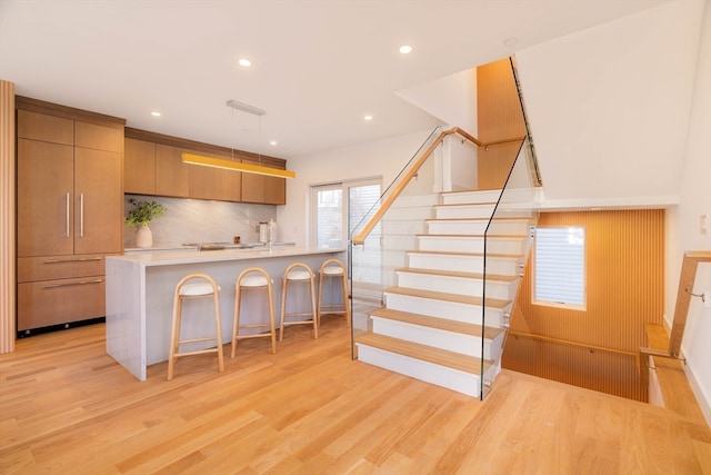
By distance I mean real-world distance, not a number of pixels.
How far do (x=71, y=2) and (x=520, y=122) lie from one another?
5.60 metres

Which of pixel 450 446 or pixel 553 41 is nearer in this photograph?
pixel 450 446

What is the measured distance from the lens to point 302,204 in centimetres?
659

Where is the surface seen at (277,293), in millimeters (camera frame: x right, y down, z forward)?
(-954, 677, 3982)

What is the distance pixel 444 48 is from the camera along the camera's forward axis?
2771mm

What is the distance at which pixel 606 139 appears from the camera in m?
3.12

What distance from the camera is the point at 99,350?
10.8ft

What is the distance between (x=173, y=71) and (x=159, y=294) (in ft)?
6.93

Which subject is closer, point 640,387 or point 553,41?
point 553,41

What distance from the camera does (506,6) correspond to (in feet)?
7.30

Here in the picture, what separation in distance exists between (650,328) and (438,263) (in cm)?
311

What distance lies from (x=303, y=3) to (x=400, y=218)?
2.35m

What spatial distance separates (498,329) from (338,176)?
13.3ft

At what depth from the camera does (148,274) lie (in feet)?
9.66

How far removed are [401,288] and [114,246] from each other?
3793 millimetres

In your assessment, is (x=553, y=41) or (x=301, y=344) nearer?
(x=553, y=41)

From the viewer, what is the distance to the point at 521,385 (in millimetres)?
2568

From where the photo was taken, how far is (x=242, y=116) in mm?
4359

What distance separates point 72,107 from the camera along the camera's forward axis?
3969 millimetres

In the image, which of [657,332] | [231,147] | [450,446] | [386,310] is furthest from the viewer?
[231,147]

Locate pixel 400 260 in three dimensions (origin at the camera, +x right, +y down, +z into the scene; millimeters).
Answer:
(526, 273, 3820)

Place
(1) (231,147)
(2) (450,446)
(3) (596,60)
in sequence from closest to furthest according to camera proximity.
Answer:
(2) (450,446), (3) (596,60), (1) (231,147)

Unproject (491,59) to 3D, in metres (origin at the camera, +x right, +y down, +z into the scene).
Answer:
(1.23, -1.61, 2.96)
